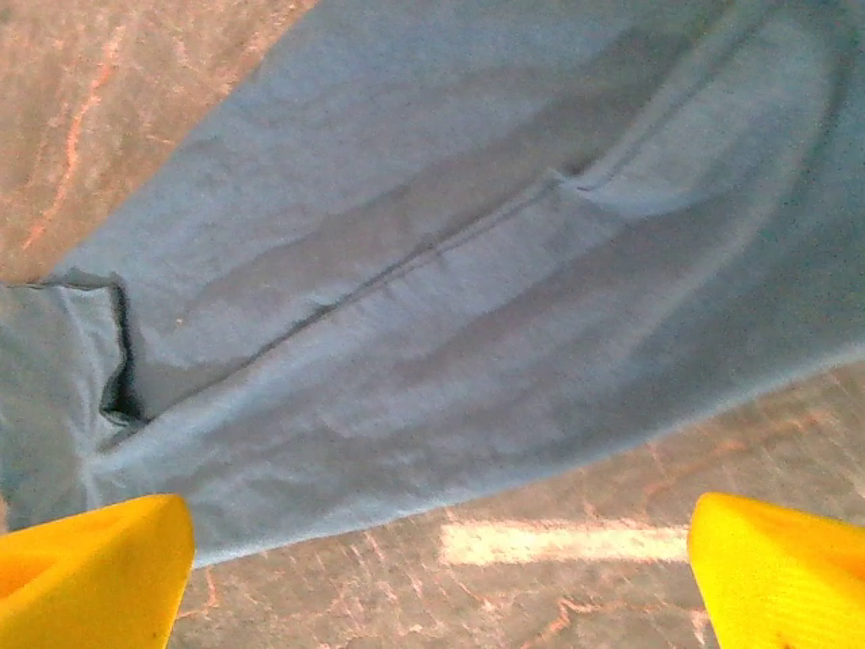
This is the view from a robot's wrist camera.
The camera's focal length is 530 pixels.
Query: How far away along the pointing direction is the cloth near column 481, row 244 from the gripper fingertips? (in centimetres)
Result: 12 cm.
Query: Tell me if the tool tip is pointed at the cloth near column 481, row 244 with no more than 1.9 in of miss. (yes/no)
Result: Yes.
